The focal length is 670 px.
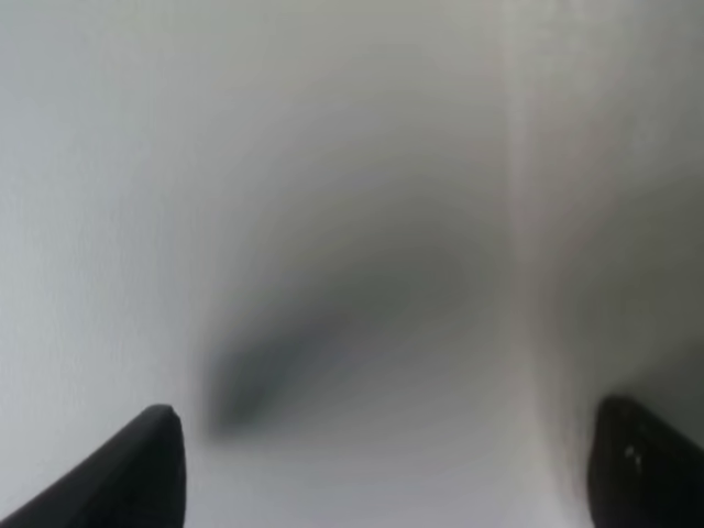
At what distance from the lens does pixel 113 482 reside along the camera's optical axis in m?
0.08

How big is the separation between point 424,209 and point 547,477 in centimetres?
5.7

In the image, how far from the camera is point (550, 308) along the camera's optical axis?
0.394 feet

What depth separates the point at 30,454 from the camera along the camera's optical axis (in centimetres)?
13.8

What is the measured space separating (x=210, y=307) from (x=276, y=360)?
17mm

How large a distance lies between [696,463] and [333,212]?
70 mm

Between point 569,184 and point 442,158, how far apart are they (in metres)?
0.02

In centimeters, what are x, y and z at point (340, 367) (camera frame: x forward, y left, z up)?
(12.6, 0.2, -2.0)

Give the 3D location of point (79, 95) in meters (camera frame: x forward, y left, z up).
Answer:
(0.119, 0.048, 0.029)

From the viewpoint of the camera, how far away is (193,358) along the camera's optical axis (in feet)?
0.43

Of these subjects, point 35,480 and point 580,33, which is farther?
point 35,480

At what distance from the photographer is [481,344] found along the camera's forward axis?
0.406 feet

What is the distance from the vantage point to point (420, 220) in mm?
121

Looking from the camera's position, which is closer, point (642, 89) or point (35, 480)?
point (642, 89)

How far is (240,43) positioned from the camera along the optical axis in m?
0.12

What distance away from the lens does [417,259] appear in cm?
12.2

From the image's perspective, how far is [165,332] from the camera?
13.1cm

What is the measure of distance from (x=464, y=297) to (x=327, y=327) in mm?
26

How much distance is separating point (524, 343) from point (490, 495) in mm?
31

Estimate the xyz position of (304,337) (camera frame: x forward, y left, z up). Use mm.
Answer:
(125, 9, -14)
